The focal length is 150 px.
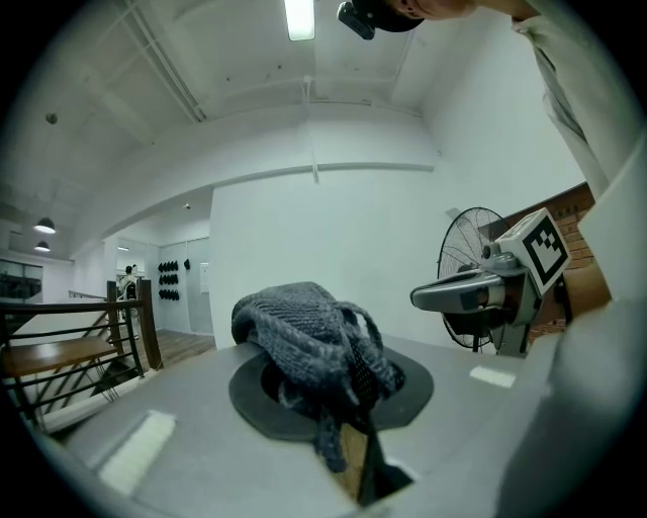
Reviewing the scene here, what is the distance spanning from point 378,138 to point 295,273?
1.554m

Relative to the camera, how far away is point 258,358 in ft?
0.228

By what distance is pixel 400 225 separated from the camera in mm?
1213

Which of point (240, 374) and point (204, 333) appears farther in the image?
point (204, 333)

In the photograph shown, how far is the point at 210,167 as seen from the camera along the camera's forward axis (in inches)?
48.02

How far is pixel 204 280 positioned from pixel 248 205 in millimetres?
2889

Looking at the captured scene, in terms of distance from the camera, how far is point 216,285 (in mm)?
1119

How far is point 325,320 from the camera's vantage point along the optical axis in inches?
2.99

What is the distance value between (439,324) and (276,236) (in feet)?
5.171

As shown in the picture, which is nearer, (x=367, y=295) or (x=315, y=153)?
(x=367, y=295)

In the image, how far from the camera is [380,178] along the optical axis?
1.273m

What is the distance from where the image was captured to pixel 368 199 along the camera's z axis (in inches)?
48.71

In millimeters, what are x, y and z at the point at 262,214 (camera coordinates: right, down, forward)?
(-527, -342, 1205)

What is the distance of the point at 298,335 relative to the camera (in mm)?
71

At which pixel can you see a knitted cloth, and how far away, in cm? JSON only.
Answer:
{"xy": [313, 344], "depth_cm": 6.8}

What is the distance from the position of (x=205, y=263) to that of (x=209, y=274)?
2.560 m

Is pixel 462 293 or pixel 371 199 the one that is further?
pixel 371 199

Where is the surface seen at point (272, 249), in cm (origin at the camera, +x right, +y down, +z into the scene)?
(-41.6, -4.9, 116.8)
